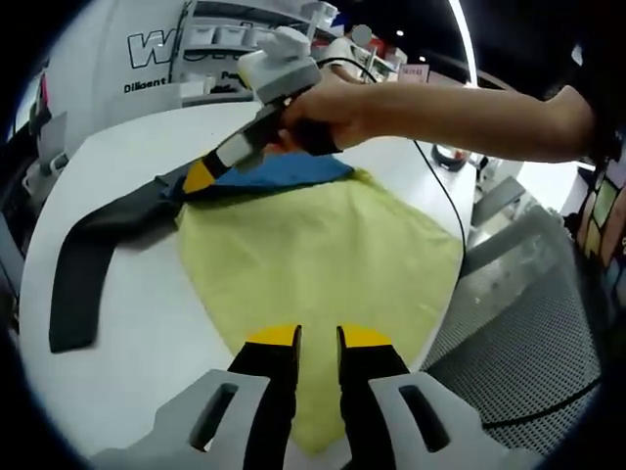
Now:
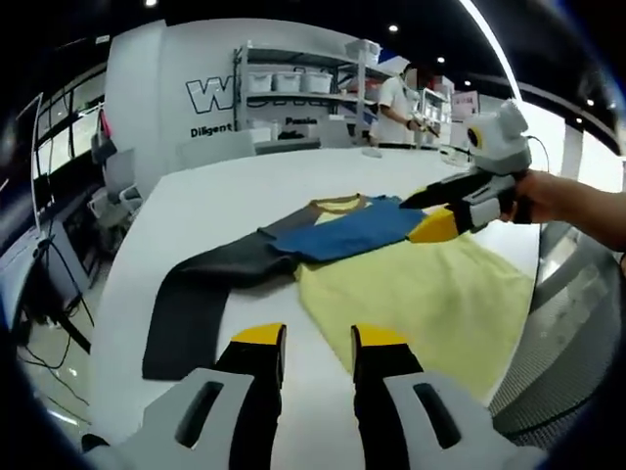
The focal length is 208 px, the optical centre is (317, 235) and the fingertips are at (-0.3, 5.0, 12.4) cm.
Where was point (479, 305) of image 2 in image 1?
[398, 267]
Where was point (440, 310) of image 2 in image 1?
[350, 270]
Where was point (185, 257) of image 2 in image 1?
[85, 213]
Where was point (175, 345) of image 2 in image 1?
[72, 311]
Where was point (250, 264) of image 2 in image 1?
[132, 214]
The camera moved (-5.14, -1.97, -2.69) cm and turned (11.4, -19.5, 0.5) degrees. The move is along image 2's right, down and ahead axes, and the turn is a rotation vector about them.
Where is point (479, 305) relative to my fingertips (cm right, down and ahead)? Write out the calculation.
In image 1: (398, 267)
Lens distortion: too large to triangulate
Estimated depth ≈ 19.9 cm
Right of the camera ≈ 21.3 cm
Down from the camera ≈ 9.3 cm
From the fingertips = (right, down, depth) - fingertips = (21.3, 9.3, 19.9) - (-0.3, 5.0, 12.4) = (21.6, 4.3, 7.5) cm
Between the fingers? no
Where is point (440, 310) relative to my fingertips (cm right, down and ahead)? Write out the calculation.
In image 1: (350, 270)
Lens distortion: too large to triangulate
Estimated depth ≈ 20.3 cm
Right of the camera ≈ 14.5 cm
Down from the camera ≈ 9.0 cm
From the fingertips = (right, down, depth) - fingertips = (14.5, 9.0, 20.3) - (-0.3, 5.0, 12.4) = (14.8, 4.0, 7.9) cm
Between the fingers? no
